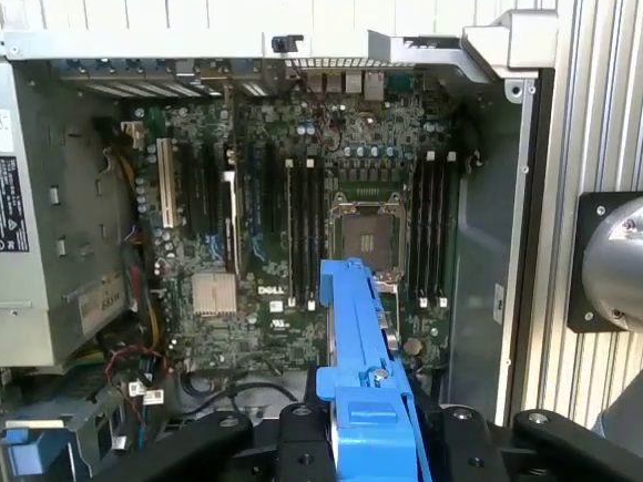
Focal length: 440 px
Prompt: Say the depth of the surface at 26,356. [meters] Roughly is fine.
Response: 0.32 meters

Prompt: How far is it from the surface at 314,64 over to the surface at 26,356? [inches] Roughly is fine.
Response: 12 inches

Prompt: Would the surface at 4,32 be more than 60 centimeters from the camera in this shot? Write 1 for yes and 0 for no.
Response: 0

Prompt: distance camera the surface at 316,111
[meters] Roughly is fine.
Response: 0.43 meters

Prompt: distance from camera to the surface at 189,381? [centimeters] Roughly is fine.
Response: 49 centimeters

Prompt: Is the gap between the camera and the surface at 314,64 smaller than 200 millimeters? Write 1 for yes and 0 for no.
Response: 0

